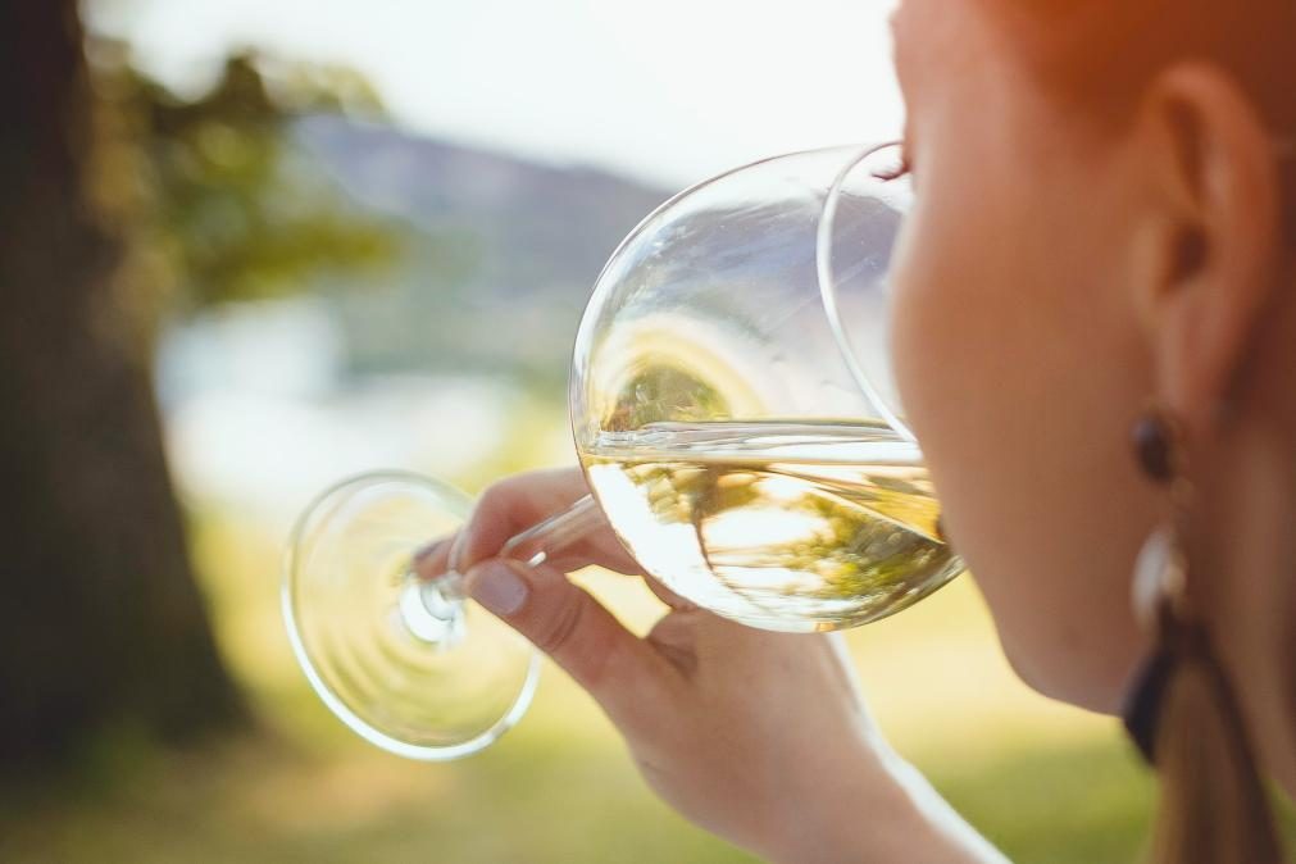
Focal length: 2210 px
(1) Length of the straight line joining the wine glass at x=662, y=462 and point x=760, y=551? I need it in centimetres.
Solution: 3.0 centimetres
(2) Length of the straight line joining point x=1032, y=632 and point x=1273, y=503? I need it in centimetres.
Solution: 5.4 centimetres
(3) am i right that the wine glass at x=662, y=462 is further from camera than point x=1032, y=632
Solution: yep
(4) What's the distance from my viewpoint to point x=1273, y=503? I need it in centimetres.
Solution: 39.0 centimetres
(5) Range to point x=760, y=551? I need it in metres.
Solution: 0.494 metres
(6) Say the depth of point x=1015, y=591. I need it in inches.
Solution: 16.4 inches
